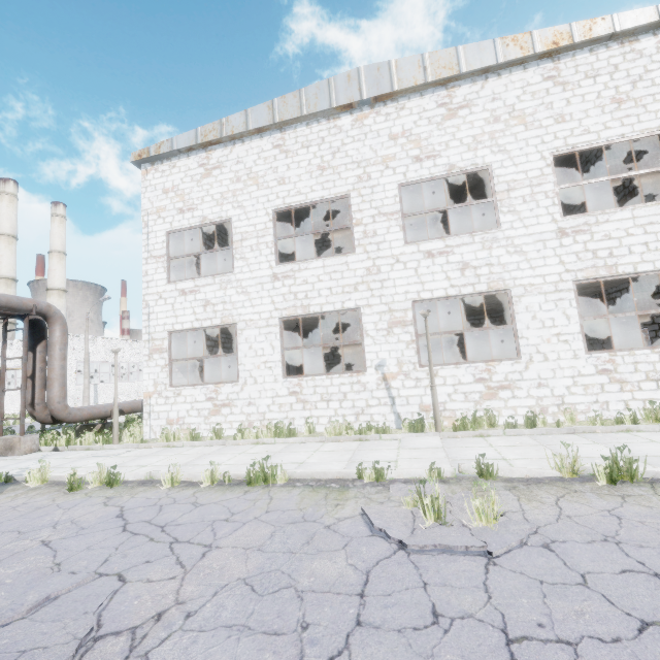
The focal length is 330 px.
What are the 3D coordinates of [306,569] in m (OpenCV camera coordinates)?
(-0.22, 2.32, 3.20)

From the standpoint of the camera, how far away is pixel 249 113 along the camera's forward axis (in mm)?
12305

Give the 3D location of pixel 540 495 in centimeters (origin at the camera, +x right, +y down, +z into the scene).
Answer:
(285, 223, 445)

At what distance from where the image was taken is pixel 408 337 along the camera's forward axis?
34.0ft

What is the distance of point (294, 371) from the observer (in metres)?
25.7

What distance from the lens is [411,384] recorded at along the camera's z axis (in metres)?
10.2

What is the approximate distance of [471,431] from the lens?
820 centimetres

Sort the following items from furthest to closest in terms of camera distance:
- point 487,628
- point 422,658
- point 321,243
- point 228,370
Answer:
point 321,243
point 228,370
point 487,628
point 422,658

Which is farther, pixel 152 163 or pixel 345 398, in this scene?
pixel 152 163

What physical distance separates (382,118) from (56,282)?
199ft

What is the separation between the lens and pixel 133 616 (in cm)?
274

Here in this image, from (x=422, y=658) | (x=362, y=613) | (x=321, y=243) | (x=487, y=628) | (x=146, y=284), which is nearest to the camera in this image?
(x=422, y=658)

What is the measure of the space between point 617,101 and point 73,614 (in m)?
15.6

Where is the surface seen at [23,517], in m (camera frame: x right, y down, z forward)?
(-4.87, 2.97, 5.23)

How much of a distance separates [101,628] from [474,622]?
289 cm

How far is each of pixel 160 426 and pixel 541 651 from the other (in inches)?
498

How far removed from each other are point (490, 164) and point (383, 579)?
37.4ft

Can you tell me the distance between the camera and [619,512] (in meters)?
3.83

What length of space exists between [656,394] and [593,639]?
374 inches

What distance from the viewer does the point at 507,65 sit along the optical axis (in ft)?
34.2

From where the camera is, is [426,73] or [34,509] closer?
[34,509]

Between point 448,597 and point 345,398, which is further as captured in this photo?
point 345,398

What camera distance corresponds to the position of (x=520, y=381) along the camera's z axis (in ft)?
31.1
